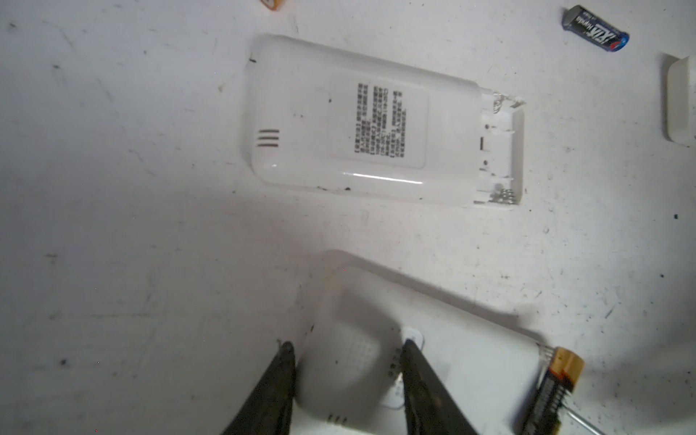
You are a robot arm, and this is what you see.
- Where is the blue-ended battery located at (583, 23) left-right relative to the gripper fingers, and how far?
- 139 mm to the right, approximately.
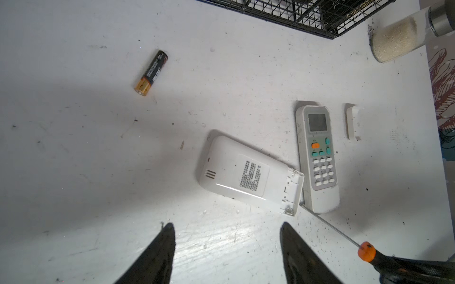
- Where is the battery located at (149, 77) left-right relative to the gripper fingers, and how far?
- 67 mm to the left, approximately.
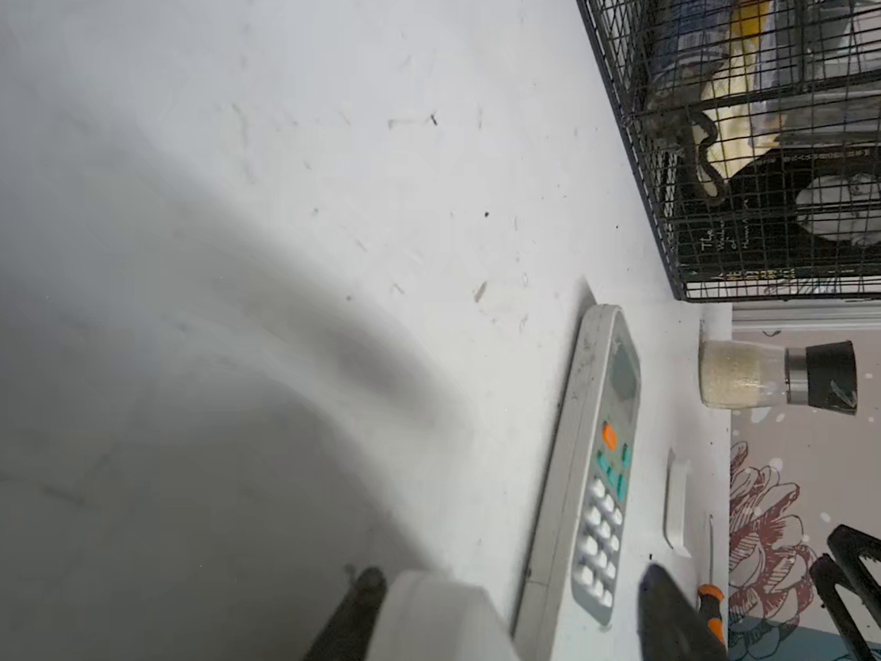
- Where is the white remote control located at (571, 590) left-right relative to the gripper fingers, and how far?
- 19 mm to the right, approximately.
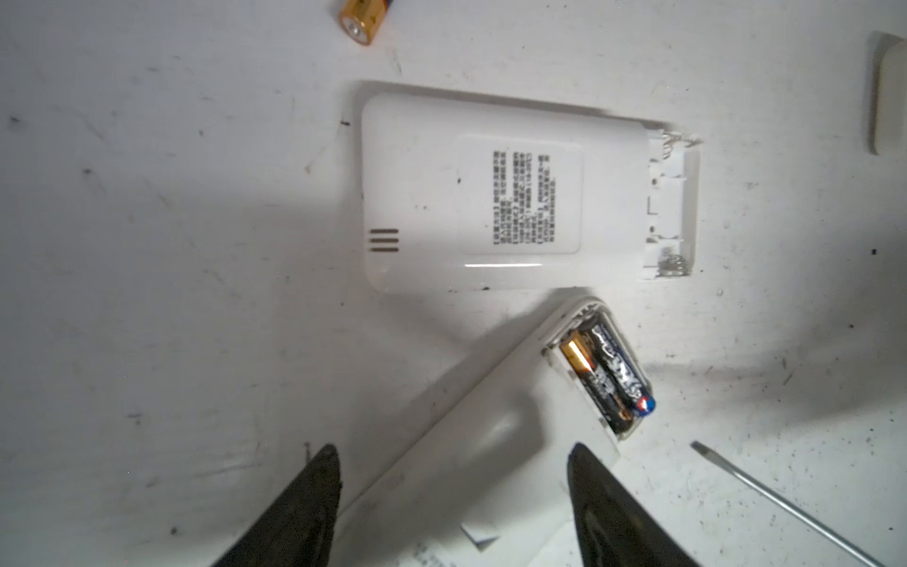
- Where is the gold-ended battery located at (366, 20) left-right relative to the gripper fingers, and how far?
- 22 mm to the left, approximately.
